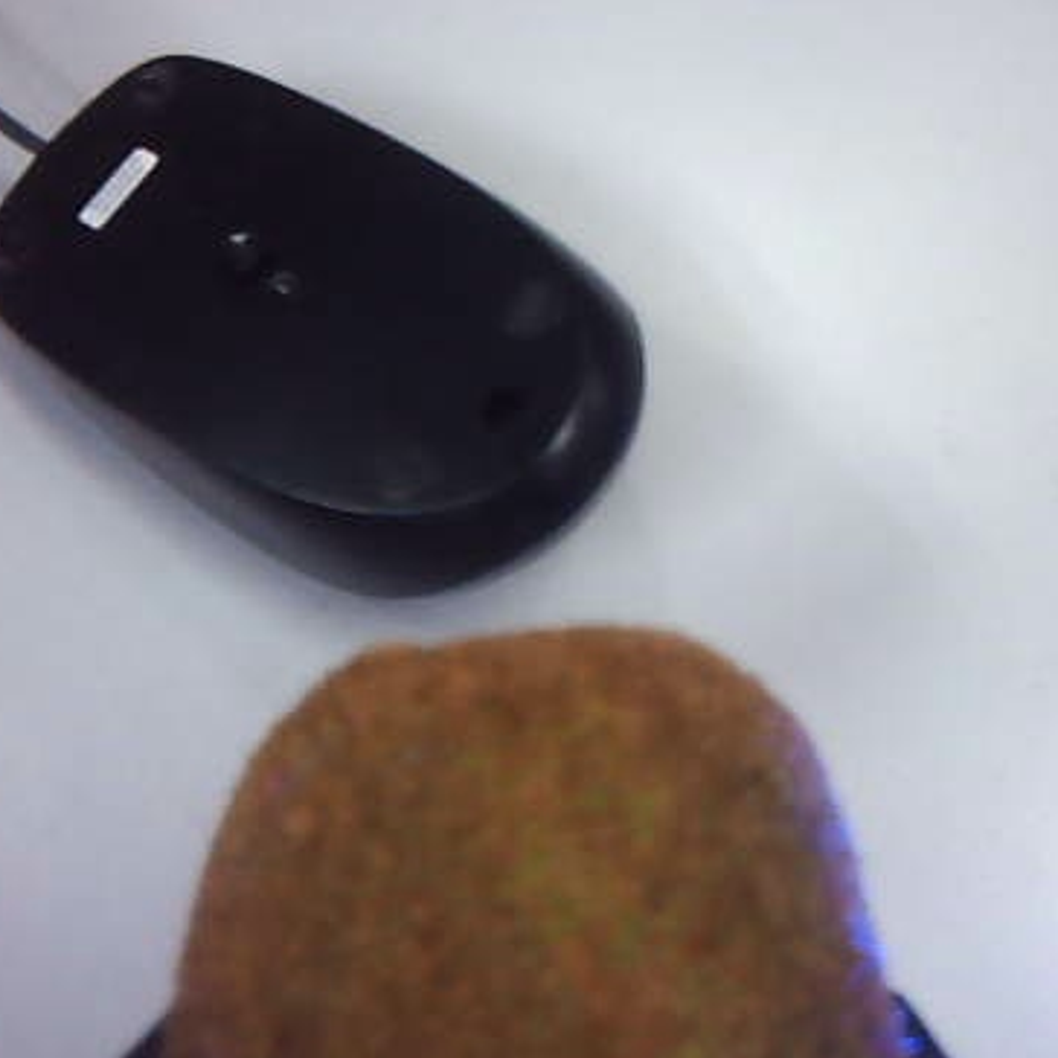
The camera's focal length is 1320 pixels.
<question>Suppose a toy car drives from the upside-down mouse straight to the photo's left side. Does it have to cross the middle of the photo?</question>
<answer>no</answer>
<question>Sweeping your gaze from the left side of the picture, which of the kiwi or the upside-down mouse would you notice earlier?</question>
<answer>the upside-down mouse</answer>
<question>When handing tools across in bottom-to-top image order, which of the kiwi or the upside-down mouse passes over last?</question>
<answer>the upside-down mouse</answer>
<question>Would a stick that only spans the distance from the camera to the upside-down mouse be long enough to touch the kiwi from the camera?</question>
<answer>yes</answer>
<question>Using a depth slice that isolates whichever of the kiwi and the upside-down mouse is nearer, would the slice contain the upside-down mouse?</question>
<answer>no</answer>
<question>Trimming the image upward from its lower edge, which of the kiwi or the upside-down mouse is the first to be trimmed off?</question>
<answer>the kiwi</answer>
